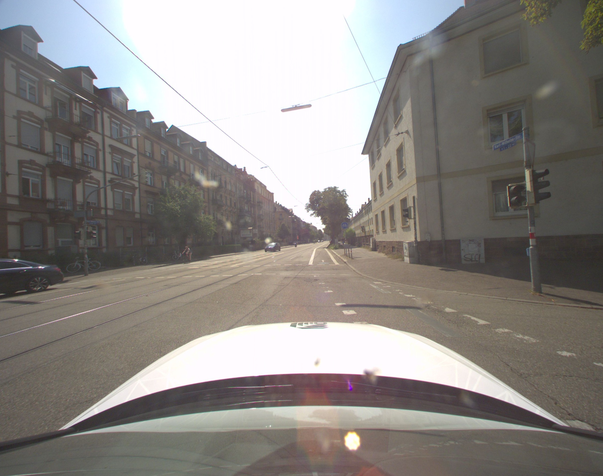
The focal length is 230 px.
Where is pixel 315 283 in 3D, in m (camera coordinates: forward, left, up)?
(8.08, -0.35, -1.66)

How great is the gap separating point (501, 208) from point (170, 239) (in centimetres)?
3414

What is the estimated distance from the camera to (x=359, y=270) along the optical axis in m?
11.3

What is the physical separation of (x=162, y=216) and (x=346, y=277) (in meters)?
23.5

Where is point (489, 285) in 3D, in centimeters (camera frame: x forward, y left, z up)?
(667, -542, -141)

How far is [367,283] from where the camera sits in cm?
792

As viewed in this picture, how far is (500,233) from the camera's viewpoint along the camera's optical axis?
30.9 feet

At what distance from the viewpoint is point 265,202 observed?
3000 inches

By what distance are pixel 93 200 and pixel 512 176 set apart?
101 ft

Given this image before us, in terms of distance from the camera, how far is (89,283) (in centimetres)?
1147

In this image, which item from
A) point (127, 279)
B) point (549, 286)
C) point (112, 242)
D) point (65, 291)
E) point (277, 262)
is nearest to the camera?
point (549, 286)

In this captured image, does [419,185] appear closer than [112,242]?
Yes

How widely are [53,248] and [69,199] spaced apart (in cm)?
439

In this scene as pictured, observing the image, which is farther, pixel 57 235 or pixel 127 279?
pixel 57 235

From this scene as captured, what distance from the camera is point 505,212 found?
31.1 ft

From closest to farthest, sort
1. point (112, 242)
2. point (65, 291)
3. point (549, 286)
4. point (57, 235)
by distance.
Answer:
point (549, 286) < point (65, 291) < point (57, 235) < point (112, 242)

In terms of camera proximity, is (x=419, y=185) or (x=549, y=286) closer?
(x=549, y=286)

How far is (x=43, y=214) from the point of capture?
678 inches

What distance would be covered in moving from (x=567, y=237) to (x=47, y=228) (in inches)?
1226

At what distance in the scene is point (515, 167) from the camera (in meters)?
9.16

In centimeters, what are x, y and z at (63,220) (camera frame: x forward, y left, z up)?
(1852, 1989, 133)

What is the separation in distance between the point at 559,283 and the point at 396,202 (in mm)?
8909

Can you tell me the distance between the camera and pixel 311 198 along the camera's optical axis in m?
48.8
